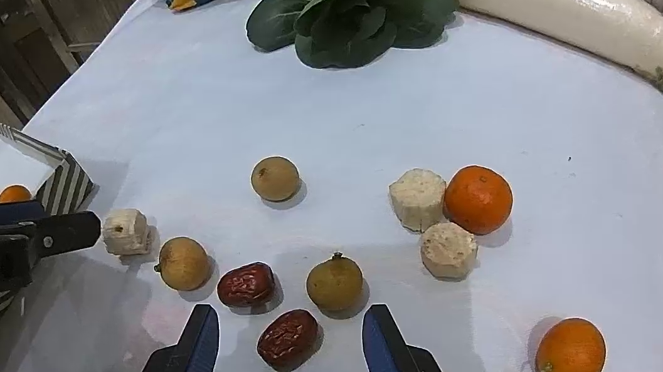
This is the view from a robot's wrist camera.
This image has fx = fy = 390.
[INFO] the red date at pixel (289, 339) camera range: 15.9 cm
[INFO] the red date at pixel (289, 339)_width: 2.9 cm
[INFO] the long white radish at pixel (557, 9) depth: 22.0 cm
